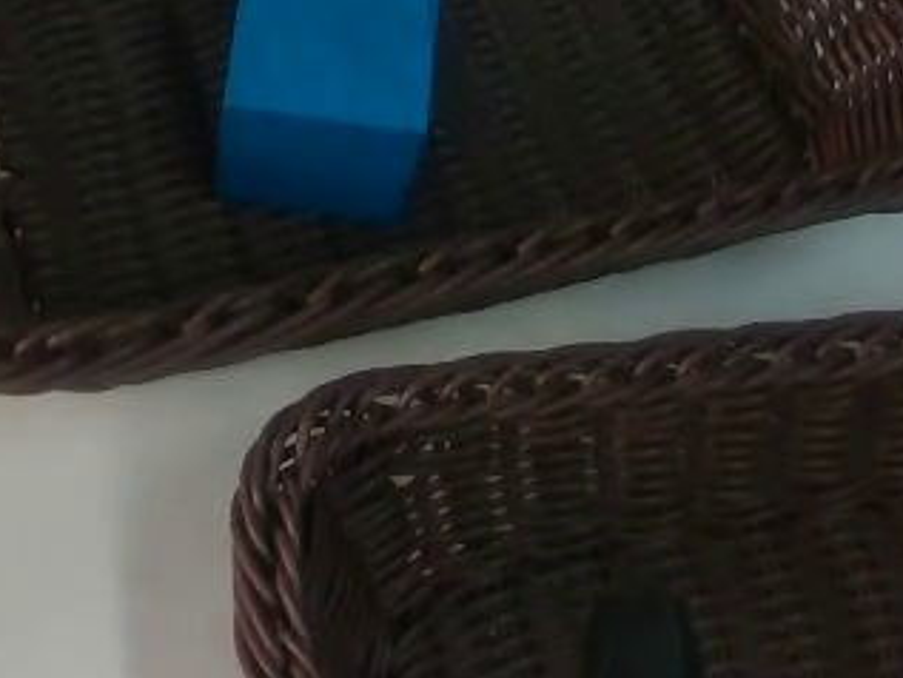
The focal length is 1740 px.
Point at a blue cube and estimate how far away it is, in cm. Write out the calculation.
Position in the image: (329, 86)
Edges: (231, 67), (431, 97)
Size in pixels = sqrt((431 - 231)^2 + (97 - 67)^2) = 202 px
Real size ≈ 4.8 cm
Depth = focal length * real size / size in pixels = 1740 * 4.8 / 202 = 41.3 cm
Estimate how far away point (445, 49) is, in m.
0.50
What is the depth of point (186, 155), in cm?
46.2
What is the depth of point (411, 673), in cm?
40.8
